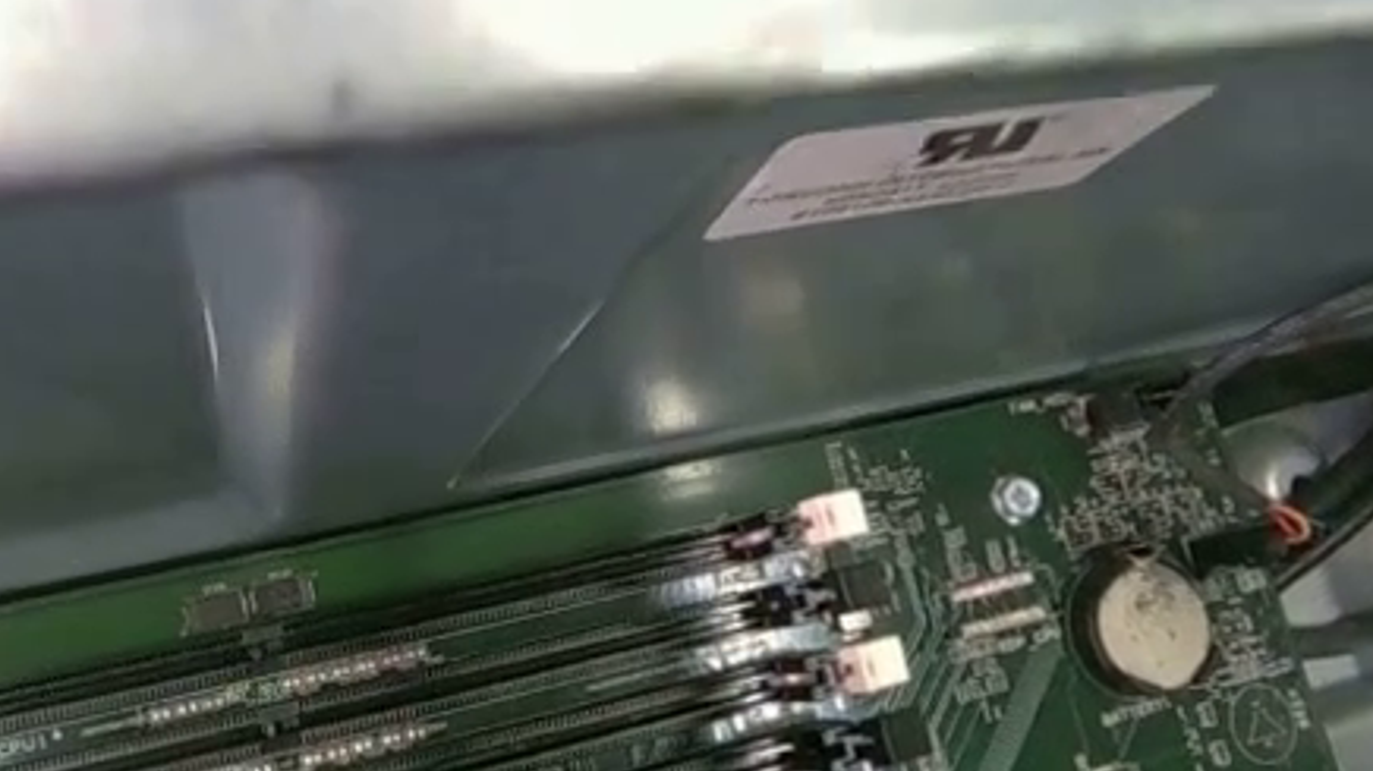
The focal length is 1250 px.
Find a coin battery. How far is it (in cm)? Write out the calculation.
Position in the image: (1147, 615)
Opposite edges: (1139, 545), (1139, 693)
Size in the image = 693 - 545 = 148 px
True size ≈ 2.3 cm
Depth = focal length * true size / size in the image = 1250 * 2.3 / 148 = 19.4 cm
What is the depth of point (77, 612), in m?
0.164
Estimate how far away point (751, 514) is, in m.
0.187
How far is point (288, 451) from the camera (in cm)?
11.9
